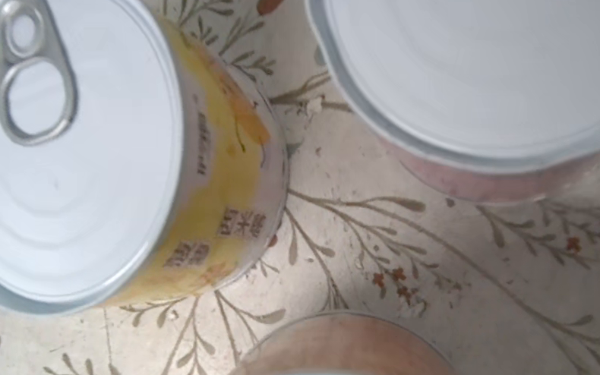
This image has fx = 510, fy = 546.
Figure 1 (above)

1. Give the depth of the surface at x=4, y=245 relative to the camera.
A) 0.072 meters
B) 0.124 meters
B
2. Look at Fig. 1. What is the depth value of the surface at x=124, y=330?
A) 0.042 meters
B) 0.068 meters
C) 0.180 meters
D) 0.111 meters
C
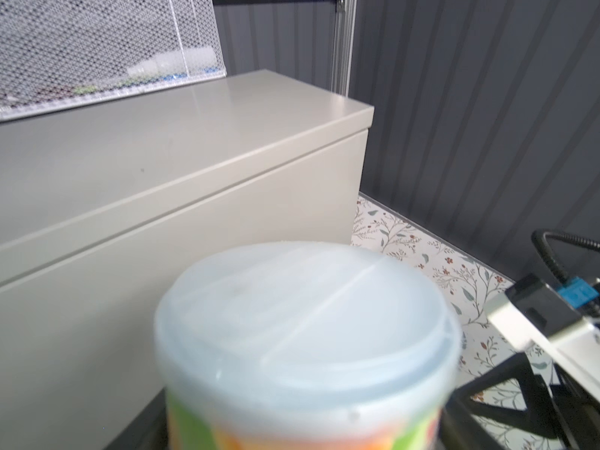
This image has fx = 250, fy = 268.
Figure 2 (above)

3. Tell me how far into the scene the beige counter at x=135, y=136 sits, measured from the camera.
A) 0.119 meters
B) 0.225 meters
B
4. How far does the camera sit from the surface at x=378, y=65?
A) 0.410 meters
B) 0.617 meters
B
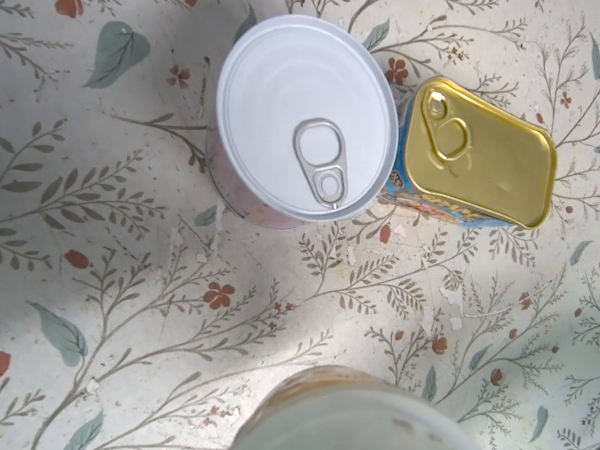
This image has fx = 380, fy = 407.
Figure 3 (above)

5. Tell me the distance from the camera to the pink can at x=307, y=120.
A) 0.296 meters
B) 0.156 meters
B
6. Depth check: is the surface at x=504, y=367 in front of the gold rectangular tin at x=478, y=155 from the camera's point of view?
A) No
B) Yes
A
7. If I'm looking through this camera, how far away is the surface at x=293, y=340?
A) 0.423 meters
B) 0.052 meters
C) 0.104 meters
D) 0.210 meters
D
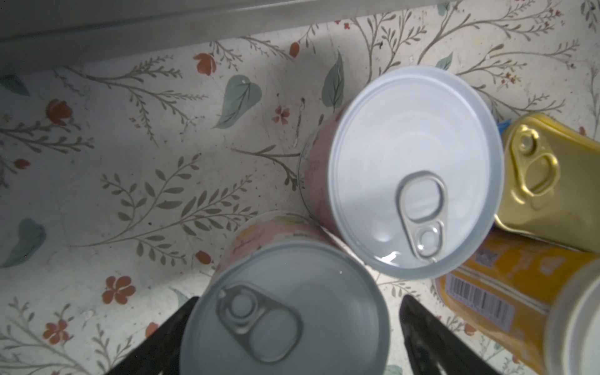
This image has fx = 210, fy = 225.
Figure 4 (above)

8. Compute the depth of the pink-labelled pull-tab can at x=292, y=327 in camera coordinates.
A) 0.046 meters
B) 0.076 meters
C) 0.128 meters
B
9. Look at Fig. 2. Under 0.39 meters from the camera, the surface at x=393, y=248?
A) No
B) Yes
A
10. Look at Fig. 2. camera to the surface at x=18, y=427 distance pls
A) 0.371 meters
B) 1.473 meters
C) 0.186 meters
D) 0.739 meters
C
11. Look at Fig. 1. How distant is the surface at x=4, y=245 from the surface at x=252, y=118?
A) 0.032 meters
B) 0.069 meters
B
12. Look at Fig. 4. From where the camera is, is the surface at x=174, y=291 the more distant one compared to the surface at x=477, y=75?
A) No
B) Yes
A
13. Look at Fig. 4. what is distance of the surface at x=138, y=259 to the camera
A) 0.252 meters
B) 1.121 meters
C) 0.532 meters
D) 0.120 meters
D
